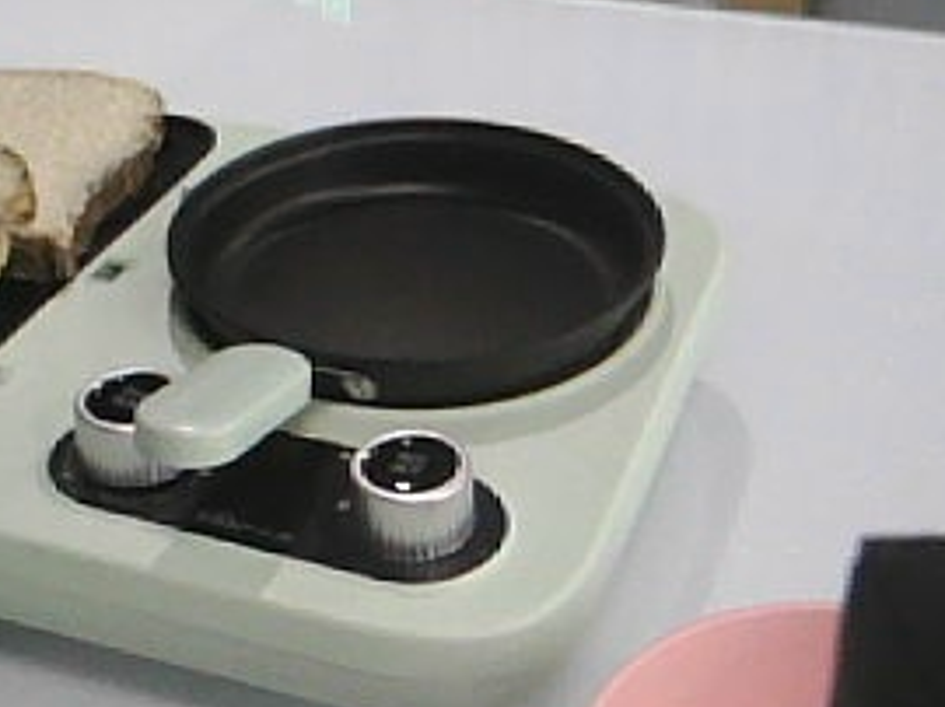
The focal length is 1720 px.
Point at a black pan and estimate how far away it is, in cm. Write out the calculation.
Position in the image: (442, 260)
Edge pixels: (169, 262), (659, 262)
Apparent size = 659 - 169 = 490 px
Physical size: about 15.6 cm
Distance = focal length * physical size / apparent size = 1720 * 15.6 / 490 = 54.8 cm
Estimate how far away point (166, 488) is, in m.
0.476
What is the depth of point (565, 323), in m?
0.546
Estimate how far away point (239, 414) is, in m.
0.441
